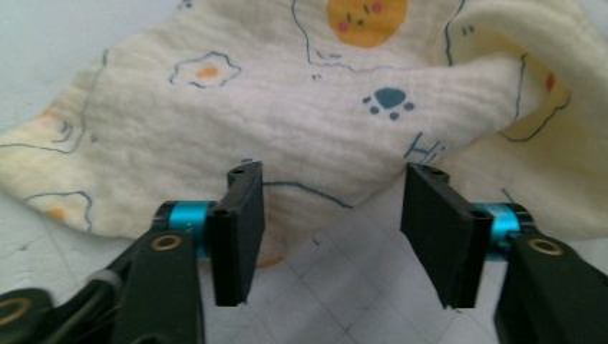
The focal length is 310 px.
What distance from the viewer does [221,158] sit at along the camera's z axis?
0.103 m

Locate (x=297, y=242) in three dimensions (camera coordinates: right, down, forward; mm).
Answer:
(-2, 26, 113)

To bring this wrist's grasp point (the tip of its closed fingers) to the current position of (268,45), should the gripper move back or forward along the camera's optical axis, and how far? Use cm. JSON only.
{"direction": "forward", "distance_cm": 4.1}

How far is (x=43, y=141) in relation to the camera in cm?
12.9

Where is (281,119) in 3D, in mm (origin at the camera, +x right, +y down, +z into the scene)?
(-7, -17, 103)

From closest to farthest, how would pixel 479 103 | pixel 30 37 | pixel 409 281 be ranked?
pixel 479 103 → pixel 409 281 → pixel 30 37

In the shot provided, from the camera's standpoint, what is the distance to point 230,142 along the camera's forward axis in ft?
0.339

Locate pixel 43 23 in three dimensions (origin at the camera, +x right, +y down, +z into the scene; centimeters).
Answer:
(-14.1, -8.1, 16.8)

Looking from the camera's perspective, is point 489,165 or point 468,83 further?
point 489,165

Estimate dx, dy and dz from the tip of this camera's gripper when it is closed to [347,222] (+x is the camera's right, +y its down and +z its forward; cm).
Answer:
(0.8, 1.4, 1.5)

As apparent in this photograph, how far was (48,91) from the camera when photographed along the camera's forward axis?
5.65 inches

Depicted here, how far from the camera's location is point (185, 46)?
14.5cm

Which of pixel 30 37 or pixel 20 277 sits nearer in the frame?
pixel 20 277

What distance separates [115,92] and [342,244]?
0.103 meters

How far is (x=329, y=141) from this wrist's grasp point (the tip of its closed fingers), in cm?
2.2

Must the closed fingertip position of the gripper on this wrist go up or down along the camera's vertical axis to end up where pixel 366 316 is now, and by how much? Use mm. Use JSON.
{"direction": "down", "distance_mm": 44}

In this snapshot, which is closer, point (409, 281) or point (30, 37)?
point (409, 281)

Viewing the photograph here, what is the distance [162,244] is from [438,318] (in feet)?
0.327

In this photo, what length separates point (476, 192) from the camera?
0.119 m

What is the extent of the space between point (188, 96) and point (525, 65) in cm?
11.5

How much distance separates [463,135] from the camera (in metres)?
0.100

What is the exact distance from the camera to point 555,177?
11.6cm

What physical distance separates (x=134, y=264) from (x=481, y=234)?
7.1 centimetres

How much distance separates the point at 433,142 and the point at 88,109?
0.410 feet

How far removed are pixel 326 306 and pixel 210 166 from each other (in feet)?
0.207

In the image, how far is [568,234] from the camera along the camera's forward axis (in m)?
0.115

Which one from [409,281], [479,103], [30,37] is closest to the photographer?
[479,103]
